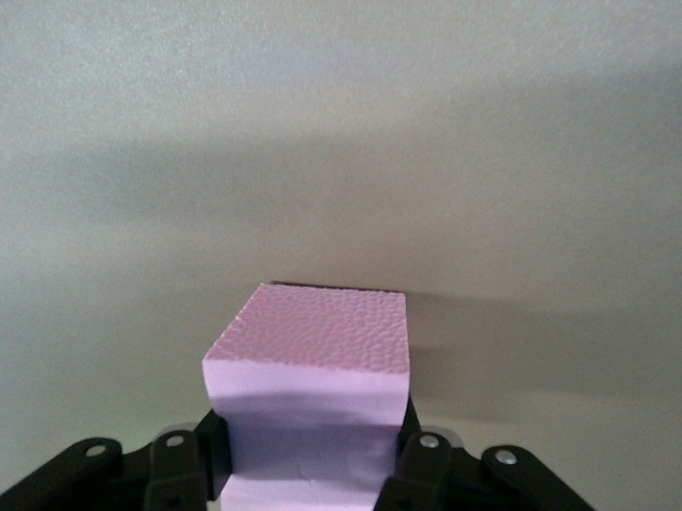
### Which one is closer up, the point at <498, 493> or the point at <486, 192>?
the point at <498, 493>

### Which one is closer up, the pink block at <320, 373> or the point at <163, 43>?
the pink block at <320, 373>

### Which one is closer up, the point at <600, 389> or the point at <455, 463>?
the point at <455, 463>

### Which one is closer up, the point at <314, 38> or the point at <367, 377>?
the point at <367, 377>

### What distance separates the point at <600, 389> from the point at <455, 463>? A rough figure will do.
4 inches

